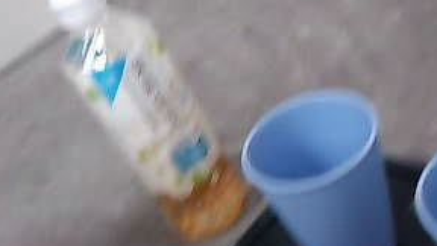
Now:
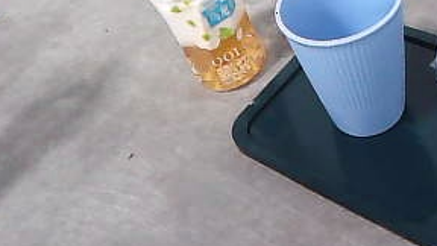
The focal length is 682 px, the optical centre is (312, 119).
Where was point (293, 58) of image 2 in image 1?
[269, 202]
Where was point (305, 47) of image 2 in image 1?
[276, 194]
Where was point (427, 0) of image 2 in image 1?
[414, 131]
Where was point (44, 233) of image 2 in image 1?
out of view
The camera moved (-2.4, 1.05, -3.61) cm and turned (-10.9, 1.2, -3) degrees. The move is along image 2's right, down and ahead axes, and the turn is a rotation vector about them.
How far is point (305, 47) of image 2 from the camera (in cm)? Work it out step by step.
Same point in image 1: (276, 194)
Lens distortion: small
With the camera's turn undone = (276, 194) rotated by (10.9, -1.2, 3) degrees = (261, 62)
Shift in x = 261 − 305 = -44 px
Pixels from centre = 261 − 312 = -51 px
Depth = (focal length × move right − pixels from centre × move ahead) / shift = (682 × (-2.4) − (-51) × (-3.61)) / (-44) = (-1636.8 − 184.11) / (-44) = -1820.91 / (-44) = 41.4 cm
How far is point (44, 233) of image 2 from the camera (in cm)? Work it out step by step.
Same point in image 1: out of view, so can't triangulate
Estimated depth ≈ 51.8 cm
